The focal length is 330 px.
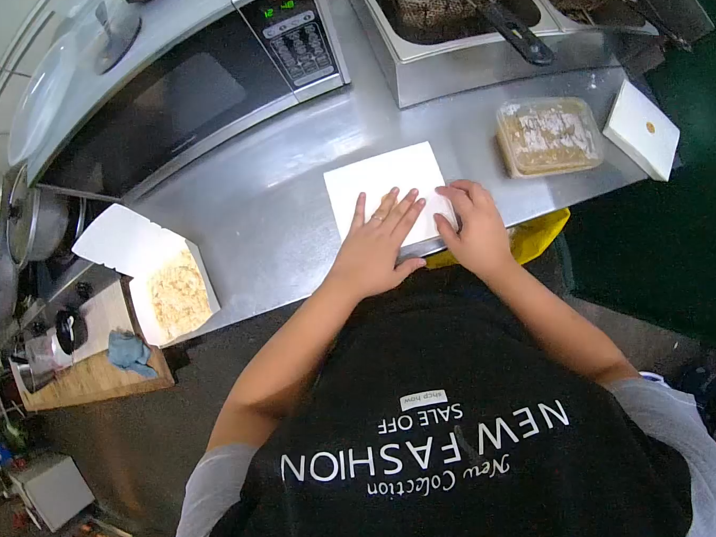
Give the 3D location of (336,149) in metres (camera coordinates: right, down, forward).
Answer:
(-0.040, -0.203, 0.534)

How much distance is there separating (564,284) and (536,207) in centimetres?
95.3

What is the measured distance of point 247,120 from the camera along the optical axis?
514 mm

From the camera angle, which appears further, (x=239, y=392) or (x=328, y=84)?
(x=328, y=84)

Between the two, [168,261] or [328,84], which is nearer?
[328,84]

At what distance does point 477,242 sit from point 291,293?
310 mm

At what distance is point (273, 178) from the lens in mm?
540

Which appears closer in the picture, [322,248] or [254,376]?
[254,376]

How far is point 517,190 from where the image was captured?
0.495m

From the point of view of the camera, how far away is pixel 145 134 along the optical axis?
494 millimetres

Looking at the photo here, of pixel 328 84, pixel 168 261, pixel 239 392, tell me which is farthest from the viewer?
pixel 168 261

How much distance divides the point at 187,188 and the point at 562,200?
0.684m

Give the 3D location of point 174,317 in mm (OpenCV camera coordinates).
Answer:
(-355, 91, 549)

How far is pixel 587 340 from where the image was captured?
305 mm

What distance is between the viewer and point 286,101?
0.506 meters

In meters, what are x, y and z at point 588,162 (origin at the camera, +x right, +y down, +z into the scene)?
(0.355, -0.168, 0.396)

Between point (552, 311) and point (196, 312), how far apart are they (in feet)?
1.853

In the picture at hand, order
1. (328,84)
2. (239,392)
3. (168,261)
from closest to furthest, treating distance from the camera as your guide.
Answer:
1. (239,392)
2. (328,84)
3. (168,261)

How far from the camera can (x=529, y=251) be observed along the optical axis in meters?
0.744

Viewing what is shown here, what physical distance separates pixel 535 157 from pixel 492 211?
0.388ft

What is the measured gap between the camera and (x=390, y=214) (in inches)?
17.87

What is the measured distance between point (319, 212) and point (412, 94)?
10.51 inches

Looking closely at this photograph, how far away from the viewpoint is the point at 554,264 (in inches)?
49.56
